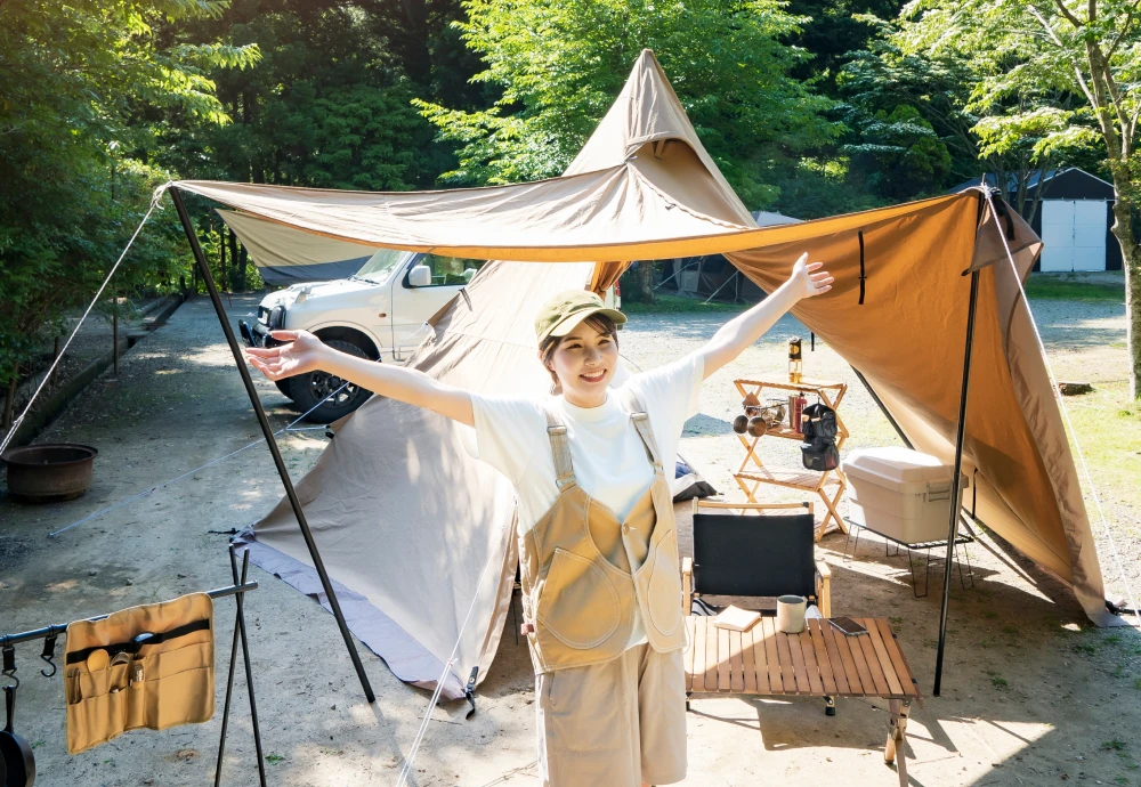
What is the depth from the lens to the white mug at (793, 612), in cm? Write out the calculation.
Edge pixels: (791, 594), (791, 633)
Actual size across the view ≈ 17.2 cm
Size in the image = 633 - 594 = 39 px
Focal length ≈ 970 px
Depth = focal length × actual size / size in the image = 970 × 17.2 / 39 = 427.8 cm
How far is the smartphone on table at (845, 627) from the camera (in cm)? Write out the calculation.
Edge pixels: (828, 619), (867, 634)
Actual size across the view ≈ 18.5 cm
Size in the image = √((867 - 828)² + (634 - 619)²) = 42 px
Depth = focal length × actual size / size in the image = 970 × 18.5 / 42 = 427.3 cm
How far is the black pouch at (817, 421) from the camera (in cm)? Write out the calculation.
Edge pixels: (813, 404), (813, 444)
Actual size across the view ≈ 24.6 cm
Size in the image = 444 - 404 = 40 px
Depth = focal length × actual size / size in the image = 970 × 24.6 / 40 = 596.5 cm
